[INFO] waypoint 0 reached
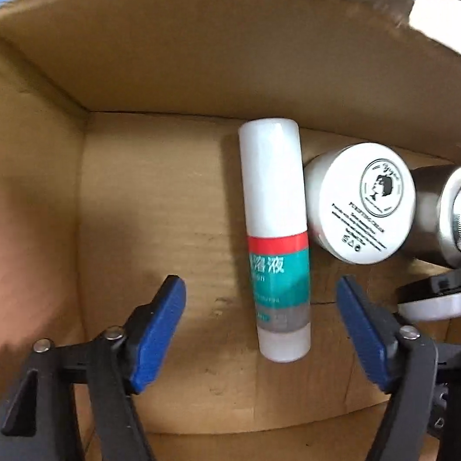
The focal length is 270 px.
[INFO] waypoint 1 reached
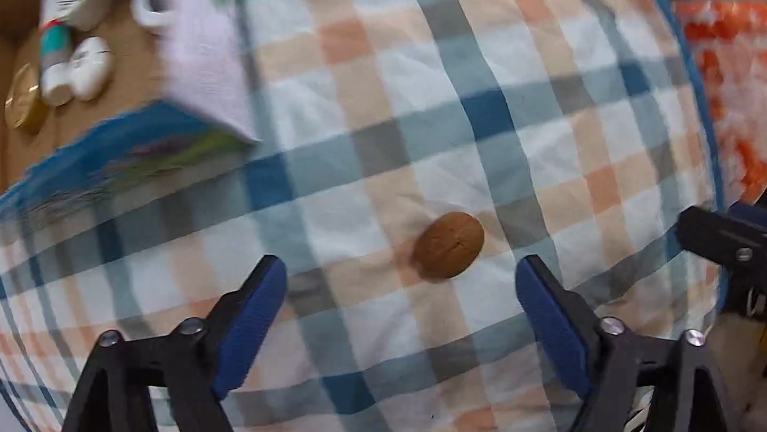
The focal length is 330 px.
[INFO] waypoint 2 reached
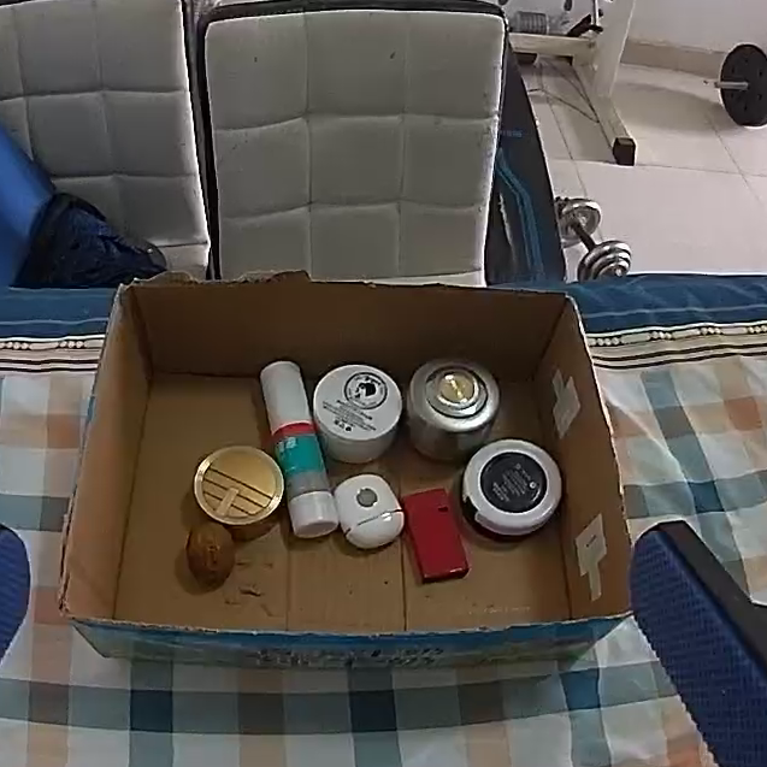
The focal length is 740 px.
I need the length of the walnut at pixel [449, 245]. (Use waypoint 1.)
approximately 1.9 in

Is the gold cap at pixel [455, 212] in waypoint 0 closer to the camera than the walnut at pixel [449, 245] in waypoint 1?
yes

